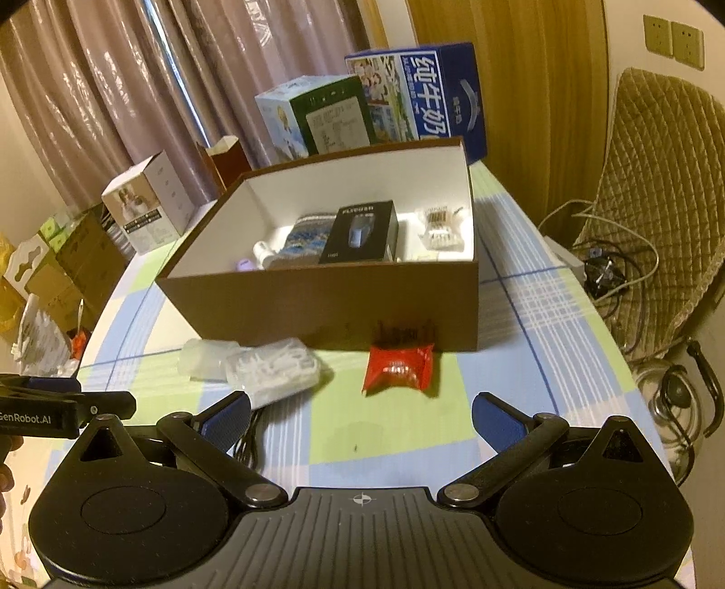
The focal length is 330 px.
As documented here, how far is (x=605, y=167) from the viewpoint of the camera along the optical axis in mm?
623

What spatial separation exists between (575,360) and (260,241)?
19.09 inches

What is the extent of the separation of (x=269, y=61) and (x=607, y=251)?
1.392 meters

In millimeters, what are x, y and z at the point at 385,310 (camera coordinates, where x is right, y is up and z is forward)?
(20, 3, 290)

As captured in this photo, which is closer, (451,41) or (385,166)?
(385,166)

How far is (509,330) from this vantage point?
32.0 centimetres

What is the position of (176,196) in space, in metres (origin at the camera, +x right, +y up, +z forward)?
(-0.423, 0.267, 0.658)

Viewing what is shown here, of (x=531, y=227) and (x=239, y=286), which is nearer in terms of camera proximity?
(x=239, y=286)

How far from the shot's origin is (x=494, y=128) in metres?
0.645

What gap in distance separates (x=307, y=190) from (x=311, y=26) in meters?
1.140

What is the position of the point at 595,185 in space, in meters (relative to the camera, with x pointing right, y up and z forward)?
(0.678, 0.374, 0.763)

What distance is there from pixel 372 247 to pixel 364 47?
1.252m

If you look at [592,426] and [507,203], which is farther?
[507,203]

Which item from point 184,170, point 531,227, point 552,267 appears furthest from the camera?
point 184,170

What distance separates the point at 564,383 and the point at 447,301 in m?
0.136

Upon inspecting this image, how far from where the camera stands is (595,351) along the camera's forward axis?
0.273 m

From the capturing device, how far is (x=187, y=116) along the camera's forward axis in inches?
45.68

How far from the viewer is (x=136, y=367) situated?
16.79 inches

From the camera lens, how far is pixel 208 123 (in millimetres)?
1205

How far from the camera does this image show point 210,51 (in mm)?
991

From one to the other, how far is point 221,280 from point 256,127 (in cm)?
130.9

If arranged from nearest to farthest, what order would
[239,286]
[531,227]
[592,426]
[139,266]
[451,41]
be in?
[592,426]
[239,286]
[531,227]
[451,41]
[139,266]

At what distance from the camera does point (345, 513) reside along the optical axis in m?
0.052
